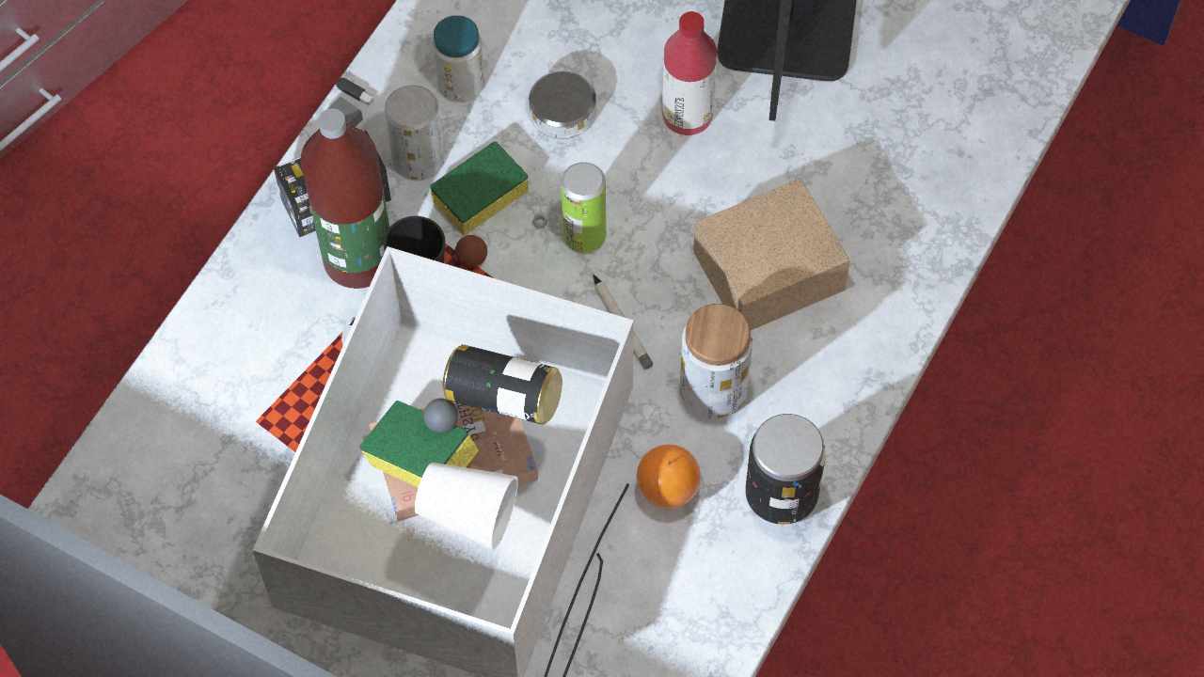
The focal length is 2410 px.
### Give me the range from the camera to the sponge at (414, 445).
2.75 m.

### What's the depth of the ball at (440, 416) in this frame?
2.72 m.

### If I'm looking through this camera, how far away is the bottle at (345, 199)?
2.77 m.

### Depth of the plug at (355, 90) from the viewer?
3.07 m.

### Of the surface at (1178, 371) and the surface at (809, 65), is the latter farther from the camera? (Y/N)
N.

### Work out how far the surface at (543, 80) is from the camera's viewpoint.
3.05 m.

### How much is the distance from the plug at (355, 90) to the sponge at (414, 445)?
0.55 m.

